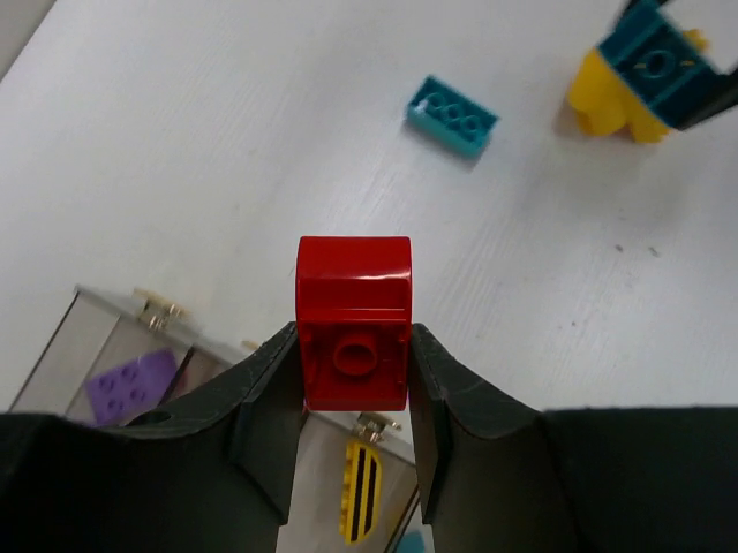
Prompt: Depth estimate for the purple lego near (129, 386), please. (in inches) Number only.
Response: 11.9

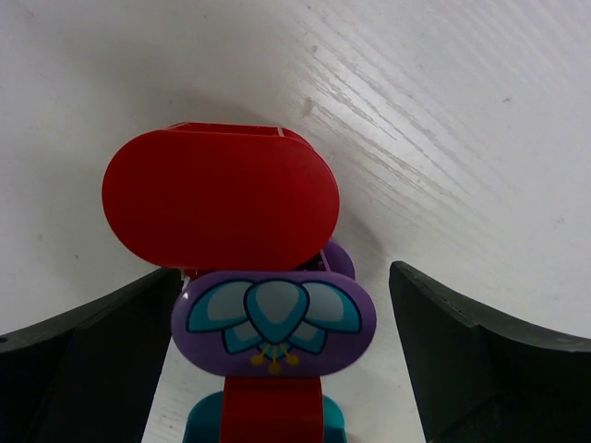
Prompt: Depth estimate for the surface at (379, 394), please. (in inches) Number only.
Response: 7.3

